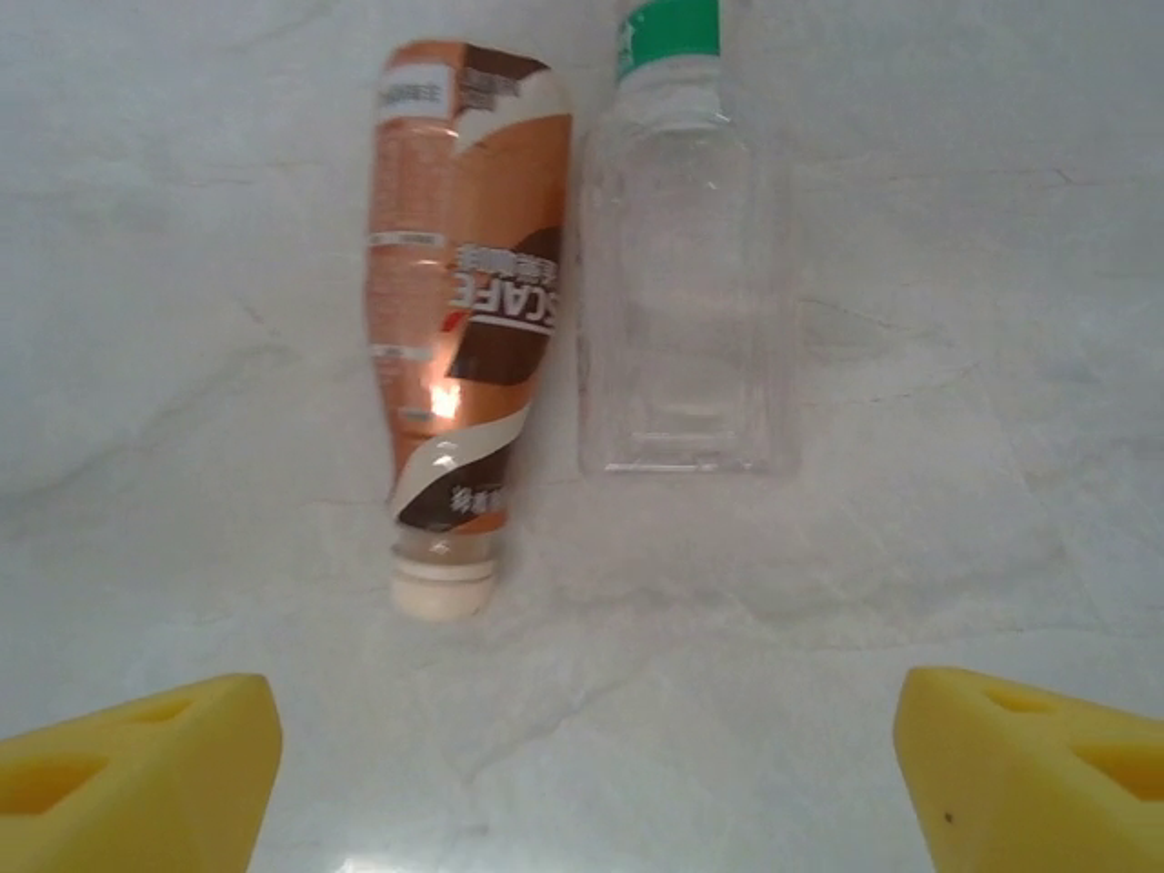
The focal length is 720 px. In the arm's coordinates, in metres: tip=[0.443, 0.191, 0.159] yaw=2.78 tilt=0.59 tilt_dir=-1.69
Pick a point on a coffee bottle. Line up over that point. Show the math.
Coffee bottle: at (459, 310)
Spot straight below the gripper: (656, 596)
Error right in the image ≈ -0.047 m
Error up in the image ≈ 0.081 m
Image right, in the arm's axes = (cos(yaw), sin(yaw)) = (cos(2.78), sin(2.78)) = (-0.935, 0.354)
Image up, in the arm's axes = (-sin(yaw), cos(yaw)) = (-0.354, -0.935)
Move = error right × image right + error up × image up = -0.047 × (-0.935, 0.354) + 0.081 × (-0.354, -0.935) = (0.015, -0.092) m
Target = tip + move = (0.443, 0.191) + (0.015, -0.092) = (0.458, 0.099) m
Distance to move = √(0.015² + (-0.092)²) = 0.093 m
Lined up before the move (within 0.02 m)? 0.093 ≥ 0.02, so no
